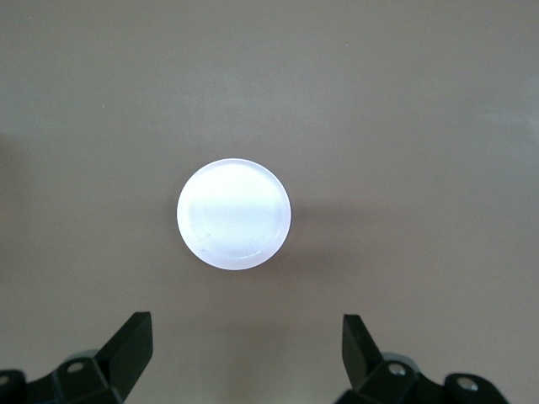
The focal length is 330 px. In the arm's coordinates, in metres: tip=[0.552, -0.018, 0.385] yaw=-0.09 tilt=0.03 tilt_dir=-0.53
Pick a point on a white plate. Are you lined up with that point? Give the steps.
White plate: at (234, 215)
Spot straight below the gripper: (256, 209)
Error right in the image ~ -0.037 m
Error up in the image ~ -0.009 m
Image right, in the arm's axes = (cos(yaw), sin(yaw)) = (cos(-0.09), sin(-0.09)) = (0.996, -0.090)
Image up, in the arm's axes = (-sin(yaw), cos(yaw)) = (0.090, 0.996)
Move = error right * image right + error up * image up = -0.037 * (0.996, -0.090) + (-0.009) * (0.090, 0.996) = (-0.038, -0.006) m
New position = tip + move = (0.552, -0.018) + (-0.038, -0.006) = (0.514, -0.024) m
Distance to move = sqrt((-0.038)**2 + (-0.006)**2) = 0.038 m
Lined up (within 0.02 m)? 0.038 >= 0.02, so no
